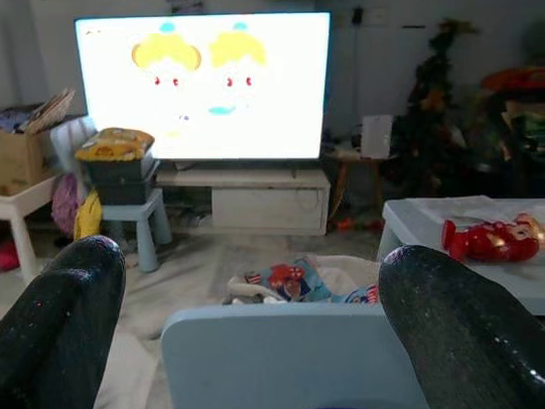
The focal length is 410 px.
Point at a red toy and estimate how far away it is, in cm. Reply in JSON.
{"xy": [499, 241], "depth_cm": 87.6}
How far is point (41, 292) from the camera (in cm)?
7.1
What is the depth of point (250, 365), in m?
0.49
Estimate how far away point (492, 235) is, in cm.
88.6
